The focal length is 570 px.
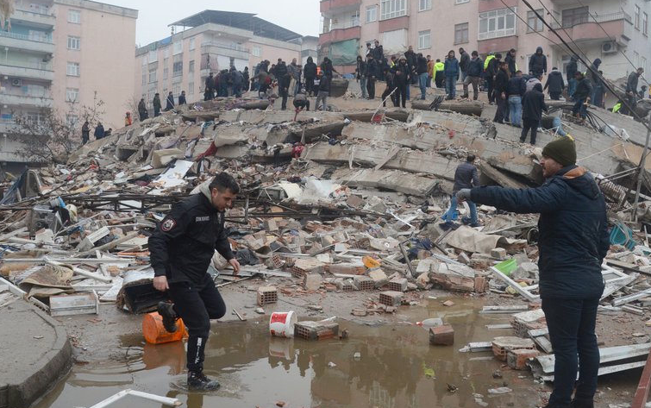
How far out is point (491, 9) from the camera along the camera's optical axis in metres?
35.2

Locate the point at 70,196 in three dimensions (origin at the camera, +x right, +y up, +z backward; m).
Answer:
(-5.79, 0.18, -12.81)

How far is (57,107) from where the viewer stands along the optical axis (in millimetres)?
52608

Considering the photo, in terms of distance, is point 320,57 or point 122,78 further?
point 122,78

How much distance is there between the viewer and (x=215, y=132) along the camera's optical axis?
2197 centimetres

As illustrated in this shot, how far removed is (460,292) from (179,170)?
1230 centimetres

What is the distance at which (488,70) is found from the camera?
17.7 metres

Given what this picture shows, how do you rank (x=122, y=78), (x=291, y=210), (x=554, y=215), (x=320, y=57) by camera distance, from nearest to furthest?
(x=554, y=215) < (x=291, y=210) < (x=320, y=57) < (x=122, y=78)

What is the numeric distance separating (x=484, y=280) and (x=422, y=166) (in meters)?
7.08

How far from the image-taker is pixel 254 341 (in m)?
5.67

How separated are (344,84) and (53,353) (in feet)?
70.4

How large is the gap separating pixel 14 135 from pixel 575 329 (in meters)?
47.4

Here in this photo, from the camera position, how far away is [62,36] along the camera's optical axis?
53501 millimetres

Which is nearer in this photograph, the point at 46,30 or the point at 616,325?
the point at 616,325

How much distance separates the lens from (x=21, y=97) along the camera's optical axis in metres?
50.6

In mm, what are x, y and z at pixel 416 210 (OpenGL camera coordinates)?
(2120, -139, -13250)

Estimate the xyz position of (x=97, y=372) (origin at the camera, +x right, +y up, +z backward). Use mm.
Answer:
(-1854, -1368, -4634)

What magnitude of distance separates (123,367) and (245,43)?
198 ft

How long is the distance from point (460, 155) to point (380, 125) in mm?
2988

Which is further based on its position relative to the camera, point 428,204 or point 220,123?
point 220,123

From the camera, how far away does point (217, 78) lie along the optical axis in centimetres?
2841

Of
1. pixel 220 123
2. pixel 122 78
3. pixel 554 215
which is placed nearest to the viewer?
pixel 554 215

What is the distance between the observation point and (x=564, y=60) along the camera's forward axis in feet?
109
